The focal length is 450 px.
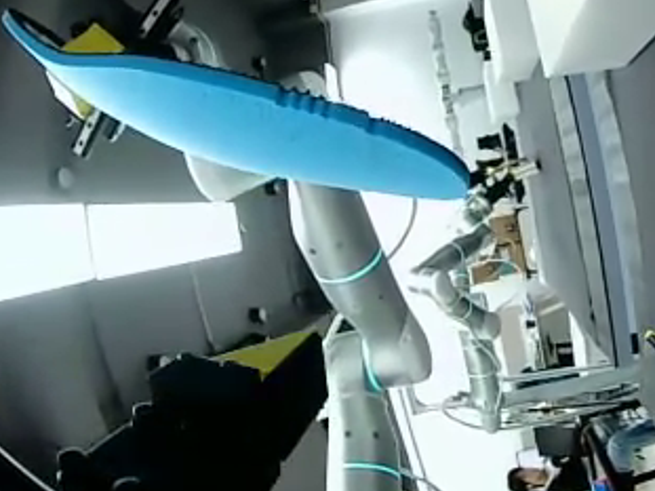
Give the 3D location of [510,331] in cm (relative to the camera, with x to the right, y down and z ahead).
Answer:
(184.0, 94.2, 426.9)

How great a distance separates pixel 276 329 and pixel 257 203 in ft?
4.429

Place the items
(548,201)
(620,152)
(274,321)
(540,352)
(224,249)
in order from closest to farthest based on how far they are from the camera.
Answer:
(620,152) < (548,201) < (224,249) < (540,352) < (274,321)

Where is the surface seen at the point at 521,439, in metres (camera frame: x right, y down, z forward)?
(2.071, 2.384, 4.548)

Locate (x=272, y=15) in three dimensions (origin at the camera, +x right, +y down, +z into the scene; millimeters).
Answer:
(-866, -2787, 5074)

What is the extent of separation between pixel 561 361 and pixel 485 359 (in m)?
2.689

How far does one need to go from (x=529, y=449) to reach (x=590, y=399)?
3331 millimetres

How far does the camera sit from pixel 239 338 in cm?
408.3

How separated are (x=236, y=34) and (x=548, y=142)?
4.063 meters

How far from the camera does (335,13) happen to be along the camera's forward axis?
186.88 inches

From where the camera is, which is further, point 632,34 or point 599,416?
point 599,416

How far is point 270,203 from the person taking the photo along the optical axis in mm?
5064

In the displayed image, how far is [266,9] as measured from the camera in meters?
4.889

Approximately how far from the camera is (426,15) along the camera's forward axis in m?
4.321

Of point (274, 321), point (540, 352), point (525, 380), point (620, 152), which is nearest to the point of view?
point (620, 152)

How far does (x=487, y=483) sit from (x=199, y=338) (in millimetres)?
3851

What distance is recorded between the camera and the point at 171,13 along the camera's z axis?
0.269m

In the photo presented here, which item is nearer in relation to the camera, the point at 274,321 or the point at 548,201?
the point at 548,201

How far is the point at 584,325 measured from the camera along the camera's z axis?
4.640 feet

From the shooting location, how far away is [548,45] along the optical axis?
1.729ft

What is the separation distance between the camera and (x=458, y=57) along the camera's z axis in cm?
422.2

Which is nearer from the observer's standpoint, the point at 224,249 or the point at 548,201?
the point at 548,201

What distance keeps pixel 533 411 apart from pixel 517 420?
0.091 metres
